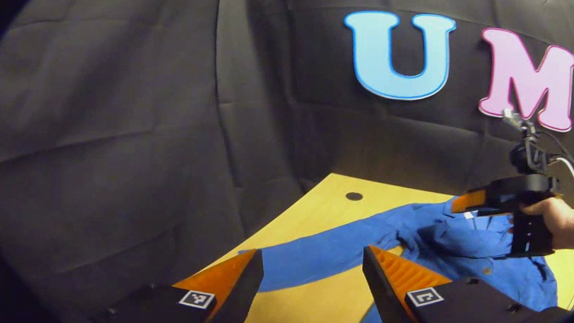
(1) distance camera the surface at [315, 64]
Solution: 64.9 centimetres or so.
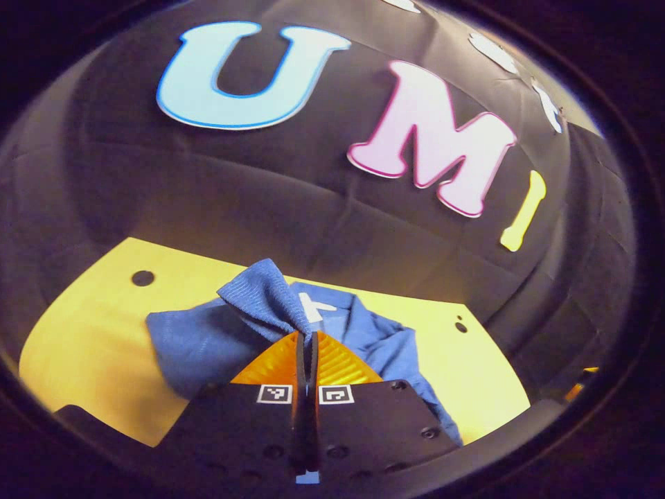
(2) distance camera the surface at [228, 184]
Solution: 32.9 centimetres or so.
